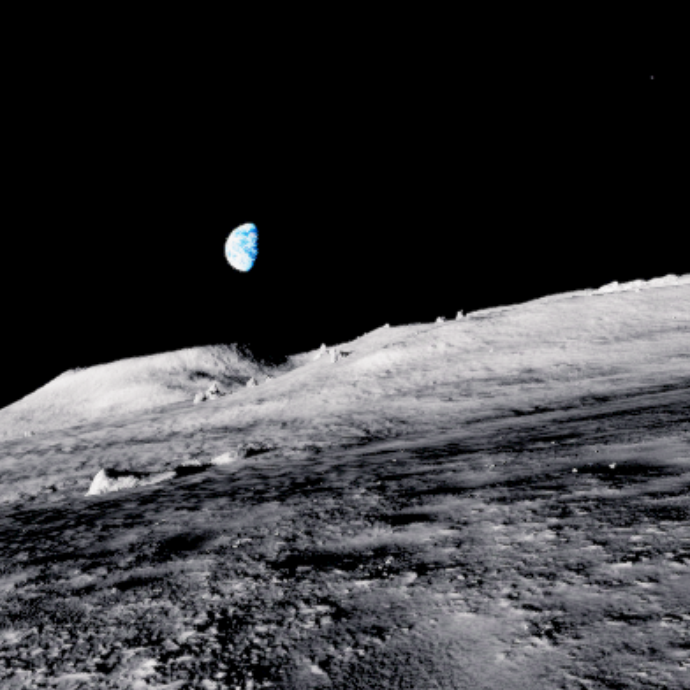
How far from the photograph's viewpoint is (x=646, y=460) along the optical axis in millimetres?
4944

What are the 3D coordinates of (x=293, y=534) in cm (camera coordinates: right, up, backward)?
(-40, -159, -502)

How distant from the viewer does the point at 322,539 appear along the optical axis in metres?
4.51

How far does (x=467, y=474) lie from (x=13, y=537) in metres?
8.10

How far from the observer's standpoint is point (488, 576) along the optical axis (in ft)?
9.00

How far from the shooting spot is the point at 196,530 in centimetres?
648

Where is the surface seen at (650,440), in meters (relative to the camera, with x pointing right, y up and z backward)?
(3.41, -1.07, -6.01)

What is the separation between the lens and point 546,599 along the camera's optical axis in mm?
2294

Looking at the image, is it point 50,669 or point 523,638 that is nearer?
point 523,638

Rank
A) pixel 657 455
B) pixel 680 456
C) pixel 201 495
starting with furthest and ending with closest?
pixel 201 495
pixel 657 455
pixel 680 456

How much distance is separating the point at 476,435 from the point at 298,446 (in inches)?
853

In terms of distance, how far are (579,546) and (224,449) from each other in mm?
40489

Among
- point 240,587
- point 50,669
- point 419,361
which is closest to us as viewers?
point 50,669

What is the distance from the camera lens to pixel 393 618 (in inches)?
97.7

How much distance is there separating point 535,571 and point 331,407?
56.6 meters

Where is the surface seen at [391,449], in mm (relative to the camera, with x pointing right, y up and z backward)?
(1426, -2963, -16303)

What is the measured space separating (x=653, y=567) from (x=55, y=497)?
117ft

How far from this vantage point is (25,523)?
14.2 m

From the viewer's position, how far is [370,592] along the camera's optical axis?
292cm

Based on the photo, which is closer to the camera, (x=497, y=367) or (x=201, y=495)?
(x=201, y=495)

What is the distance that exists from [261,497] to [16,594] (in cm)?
411

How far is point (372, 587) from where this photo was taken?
3.00m

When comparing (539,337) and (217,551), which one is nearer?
(217,551)
